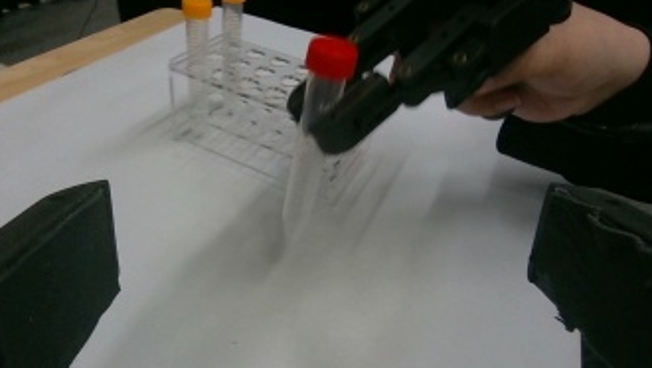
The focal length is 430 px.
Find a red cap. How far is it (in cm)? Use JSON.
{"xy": [332, 50], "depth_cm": 17.3}
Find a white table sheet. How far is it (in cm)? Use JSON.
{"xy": [388, 323], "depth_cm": 25.6}
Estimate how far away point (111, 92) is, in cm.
43.1
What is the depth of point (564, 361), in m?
0.247
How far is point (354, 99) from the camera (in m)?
0.185
